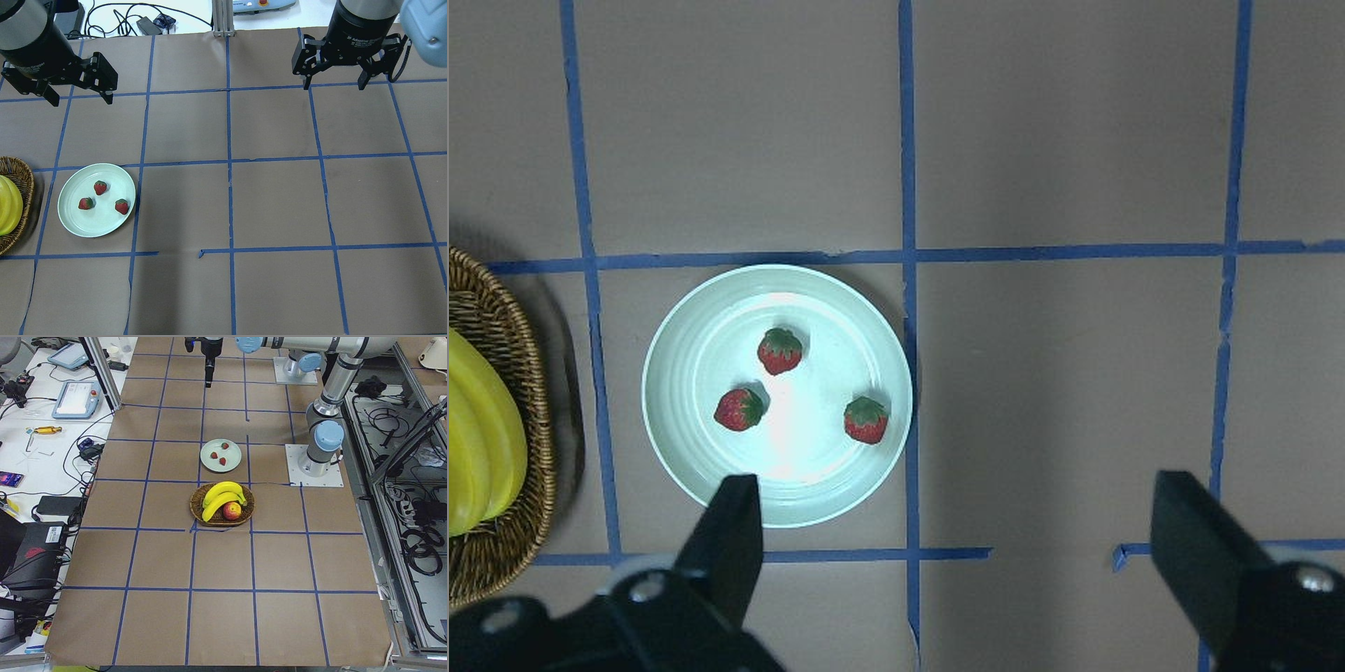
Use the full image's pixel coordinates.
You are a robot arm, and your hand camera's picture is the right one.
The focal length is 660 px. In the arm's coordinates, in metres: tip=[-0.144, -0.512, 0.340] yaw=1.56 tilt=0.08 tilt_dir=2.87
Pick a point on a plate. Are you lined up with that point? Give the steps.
Plate: pixel (799, 483)
Spot straight below the gripper: (925, 327)
Offset right in the picture ≈ -0.099 m
Offset up in the picture ≈ -0.120 m
Picture right, in the arm's axes = (cos(yaw), sin(yaw)) = (cos(1.56), sin(1.56)) = (0.011, 1.000)
Picture up, in the arm's axes = (-sin(yaw), cos(yaw)) = (-1.000, 0.011)
Move = offset right × picture right + offset up × picture up = -0.099 × (0.011, 1.000) + (-0.120) × (-1.000, 0.011) = (0.119, -0.100) m
Target = tip + move = (-0.144, -0.512) + (0.119, -0.100) = (-0.025, -0.612) m
Length of the move = √(0.119² + (-0.100)²) = 0.155 m
Lined up (within 0.02 m)? 0.155 ≥ 0.02, so no
